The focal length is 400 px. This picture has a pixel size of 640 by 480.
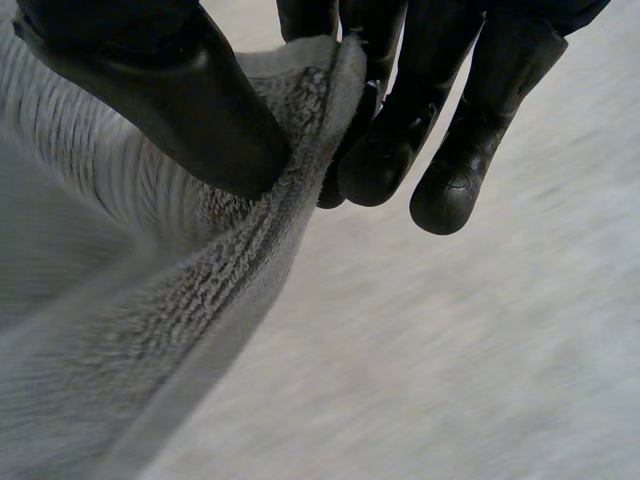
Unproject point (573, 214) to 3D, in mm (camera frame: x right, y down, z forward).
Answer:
(398, -34, 606)

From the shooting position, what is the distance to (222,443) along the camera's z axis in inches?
21.80

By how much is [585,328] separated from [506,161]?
278 mm

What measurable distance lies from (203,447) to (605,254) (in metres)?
0.661

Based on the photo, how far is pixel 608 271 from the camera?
1.947 ft

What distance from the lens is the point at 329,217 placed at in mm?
603

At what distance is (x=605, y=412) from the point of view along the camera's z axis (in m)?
0.567

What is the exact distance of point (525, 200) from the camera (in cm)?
61.0

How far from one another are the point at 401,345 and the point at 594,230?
349 mm

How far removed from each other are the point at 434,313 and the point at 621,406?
0.983ft

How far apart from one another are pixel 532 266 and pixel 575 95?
0.290 metres

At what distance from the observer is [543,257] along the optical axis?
0.598 meters

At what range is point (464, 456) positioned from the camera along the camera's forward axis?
0.556 metres

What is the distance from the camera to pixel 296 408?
56.4 centimetres

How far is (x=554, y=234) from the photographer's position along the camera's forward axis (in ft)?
1.975

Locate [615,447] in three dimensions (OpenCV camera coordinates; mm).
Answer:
(428, 302, 560)

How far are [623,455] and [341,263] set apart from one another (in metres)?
0.485

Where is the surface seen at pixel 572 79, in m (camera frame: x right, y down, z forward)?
(0.416, -0.256, 0.634)
